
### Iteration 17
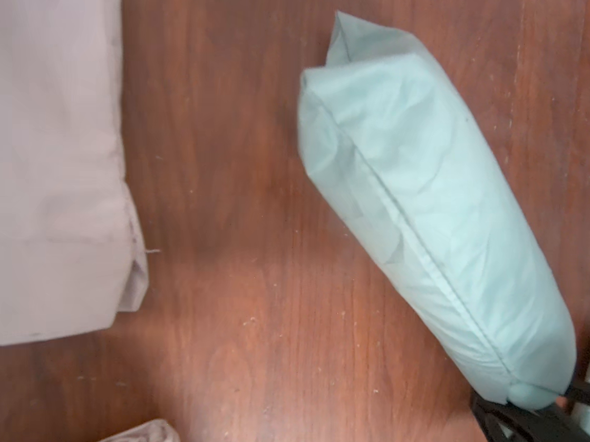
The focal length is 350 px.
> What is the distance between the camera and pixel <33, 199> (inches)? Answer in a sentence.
In this image, the depth of pixel <33, 199> is roughly 4.1 in.
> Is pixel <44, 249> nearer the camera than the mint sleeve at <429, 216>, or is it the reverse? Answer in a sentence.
Between the mint sleeve at <429, 216> and pixel <44, 249>, the nearer to the camera turns out to be pixel <44, 249>.
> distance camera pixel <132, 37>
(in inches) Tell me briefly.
The distance between the lens and pixel <132, 37> is 5.2 in.
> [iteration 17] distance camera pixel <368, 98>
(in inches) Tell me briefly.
Pixel <368, 98> is at a depth of 4.6 in.
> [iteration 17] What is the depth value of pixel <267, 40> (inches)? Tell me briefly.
Pixel <267, 40> has a depth from the camera of 5.9 in.

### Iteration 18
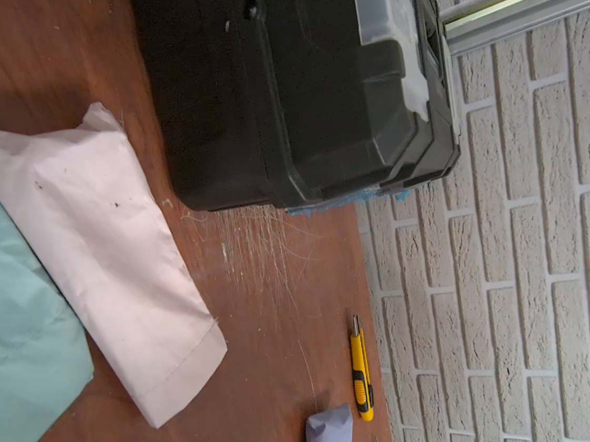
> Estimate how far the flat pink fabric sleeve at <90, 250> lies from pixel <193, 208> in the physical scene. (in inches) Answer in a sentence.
The segment joining pixel <193, 208> and the flat pink fabric sleeve at <90, 250> has a length of 3.7 in.
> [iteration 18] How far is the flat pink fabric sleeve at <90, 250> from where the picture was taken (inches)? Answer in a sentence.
The camera depth at the flat pink fabric sleeve at <90, 250> is 8.3 in.
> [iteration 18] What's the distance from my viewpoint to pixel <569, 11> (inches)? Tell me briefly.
The camera sees pixel <569, 11> at a depth of 19.0 in.
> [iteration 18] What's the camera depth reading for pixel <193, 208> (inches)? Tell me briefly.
Measured from the camera, pixel <193, 208> is 11.6 in away.
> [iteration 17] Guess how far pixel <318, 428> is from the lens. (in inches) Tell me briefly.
The camera depth at pixel <318, 428> is 6.0 in.
